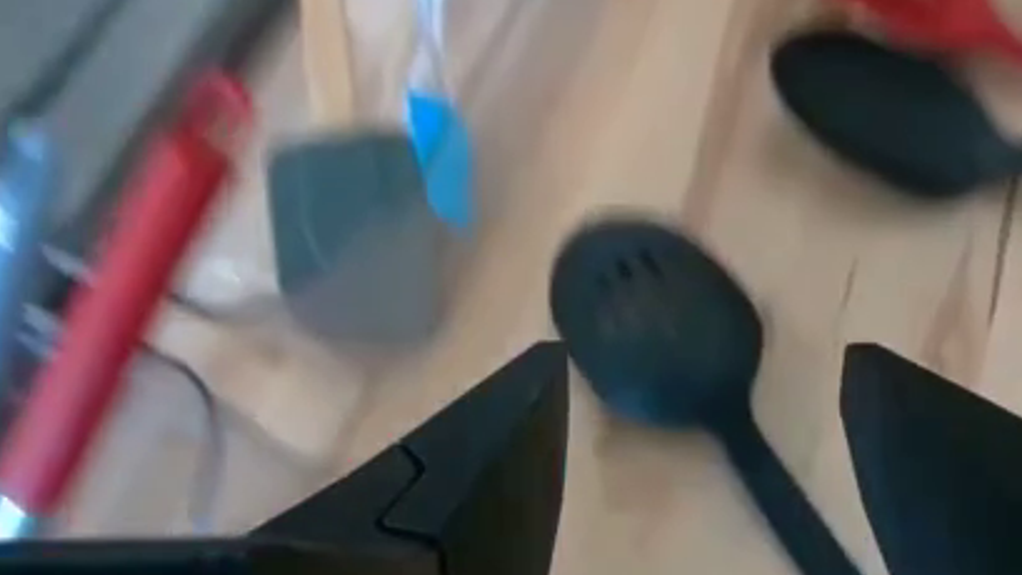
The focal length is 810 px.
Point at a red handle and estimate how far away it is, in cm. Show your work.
Pixel: (186, 166)
Edges: (91, 275), (156, 308)
Apparent size = √((156 − 91)² + (308 − 275)²) = 73 px
Real size ≈ 1.8 cm
Depth = focal length × real size ÷ apparent size = 810 × 1.8 ÷ 73 = 20.0 cm
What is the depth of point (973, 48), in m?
0.355
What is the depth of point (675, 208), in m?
0.346
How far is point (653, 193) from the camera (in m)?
0.349
